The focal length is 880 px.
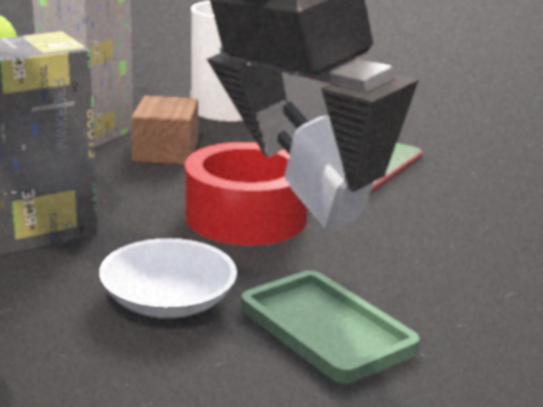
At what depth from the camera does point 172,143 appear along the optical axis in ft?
2.765

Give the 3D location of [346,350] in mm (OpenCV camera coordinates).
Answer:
(47, 94, 575)

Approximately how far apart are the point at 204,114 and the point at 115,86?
12.6 cm

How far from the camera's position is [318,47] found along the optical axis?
0.360 meters

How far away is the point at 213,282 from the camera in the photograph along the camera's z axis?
24.93 inches

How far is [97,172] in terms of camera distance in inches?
32.51

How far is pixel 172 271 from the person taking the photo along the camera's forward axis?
2.130ft

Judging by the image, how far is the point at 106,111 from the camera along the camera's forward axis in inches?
34.85

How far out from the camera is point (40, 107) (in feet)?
2.094

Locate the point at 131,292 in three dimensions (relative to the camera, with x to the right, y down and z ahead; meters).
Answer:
(-0.100, 0.064, 0.621)

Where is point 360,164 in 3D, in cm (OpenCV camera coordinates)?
(3.7, -1.6, 37.6)

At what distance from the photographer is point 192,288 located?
63.2cm

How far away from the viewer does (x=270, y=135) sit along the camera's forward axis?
444mm
